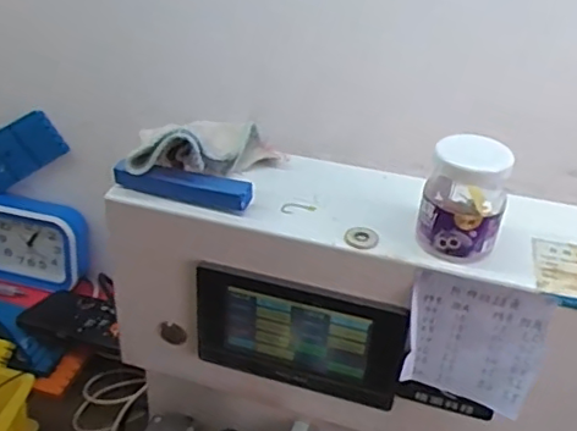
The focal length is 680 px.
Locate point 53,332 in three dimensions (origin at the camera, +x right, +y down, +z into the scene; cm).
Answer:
(-26.4, 13.2, 75.0)

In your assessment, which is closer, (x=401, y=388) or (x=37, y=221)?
(x=401, y=388)

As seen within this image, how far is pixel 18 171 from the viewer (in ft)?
2.711

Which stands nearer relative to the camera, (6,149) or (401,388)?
(401,388)

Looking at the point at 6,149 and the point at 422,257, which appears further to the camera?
the point at 6,149

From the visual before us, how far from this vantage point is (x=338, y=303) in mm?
425

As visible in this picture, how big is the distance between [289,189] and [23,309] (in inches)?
18.87

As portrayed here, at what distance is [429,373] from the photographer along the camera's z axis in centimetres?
41.7

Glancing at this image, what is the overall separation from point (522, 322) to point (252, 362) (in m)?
0.183

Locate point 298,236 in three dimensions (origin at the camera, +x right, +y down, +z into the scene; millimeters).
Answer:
(6, 13, 420)

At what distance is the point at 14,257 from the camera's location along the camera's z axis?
2.760 feet

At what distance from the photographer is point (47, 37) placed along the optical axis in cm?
114.0

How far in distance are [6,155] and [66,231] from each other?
0.117 meters

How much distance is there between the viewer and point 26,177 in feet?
2.677

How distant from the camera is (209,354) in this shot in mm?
477

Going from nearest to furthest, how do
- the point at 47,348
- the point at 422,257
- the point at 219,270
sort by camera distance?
the point at 422,257, the point at 219,270, the point at 47,348

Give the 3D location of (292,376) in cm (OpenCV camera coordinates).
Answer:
(0.3, 11.1, 46.8)

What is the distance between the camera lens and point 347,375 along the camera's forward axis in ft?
1.492

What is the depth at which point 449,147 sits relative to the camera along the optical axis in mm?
385

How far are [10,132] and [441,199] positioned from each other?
0.575 m

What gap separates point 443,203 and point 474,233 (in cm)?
2.6

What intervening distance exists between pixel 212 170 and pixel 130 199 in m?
0.058

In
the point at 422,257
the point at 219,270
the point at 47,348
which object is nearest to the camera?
the point at 422,257
